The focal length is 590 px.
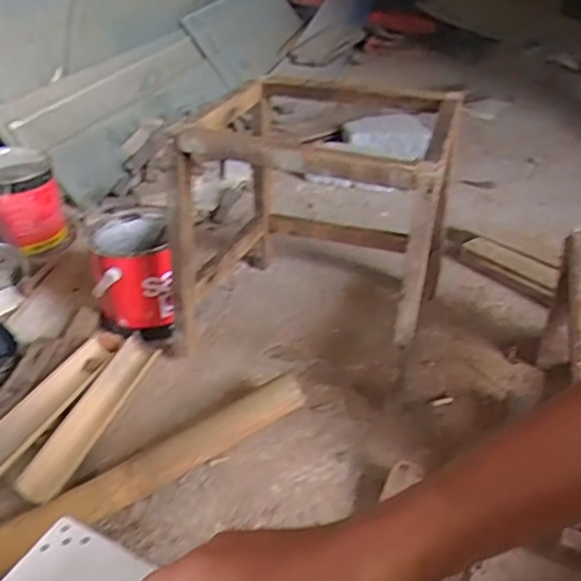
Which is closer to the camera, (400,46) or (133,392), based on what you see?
(133,392)

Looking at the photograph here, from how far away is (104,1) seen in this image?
58.90 inches

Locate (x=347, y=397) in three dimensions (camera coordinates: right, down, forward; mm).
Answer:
(78, 145, 804)

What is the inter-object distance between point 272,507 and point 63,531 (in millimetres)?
277

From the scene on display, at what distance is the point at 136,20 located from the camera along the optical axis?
160.4 cm

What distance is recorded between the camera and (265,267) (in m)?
1.052

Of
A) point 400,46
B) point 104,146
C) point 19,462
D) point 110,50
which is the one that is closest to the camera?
point 19,462

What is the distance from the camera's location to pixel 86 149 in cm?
124.3

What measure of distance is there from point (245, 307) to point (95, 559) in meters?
0.556

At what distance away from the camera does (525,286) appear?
0.995m

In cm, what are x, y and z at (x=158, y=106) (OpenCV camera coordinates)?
(-34.3, -47.7, 153.3)

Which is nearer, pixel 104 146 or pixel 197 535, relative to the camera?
pixel 197 535

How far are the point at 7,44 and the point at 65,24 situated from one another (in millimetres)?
220

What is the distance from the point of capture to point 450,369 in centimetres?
85.4

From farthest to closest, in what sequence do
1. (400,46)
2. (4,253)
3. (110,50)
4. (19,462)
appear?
(400,46) > (110,50) > (4,253) > (19,462)

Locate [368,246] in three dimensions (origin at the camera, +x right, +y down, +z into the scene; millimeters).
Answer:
(130, -73, 977)

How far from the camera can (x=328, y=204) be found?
1260mm

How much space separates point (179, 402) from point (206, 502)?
174mm

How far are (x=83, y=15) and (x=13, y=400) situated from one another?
1068 mm

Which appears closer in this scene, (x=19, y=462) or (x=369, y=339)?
(x=19, y=462)

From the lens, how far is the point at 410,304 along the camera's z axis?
2.254 ft

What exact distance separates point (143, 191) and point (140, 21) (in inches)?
24.07

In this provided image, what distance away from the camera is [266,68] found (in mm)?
2129
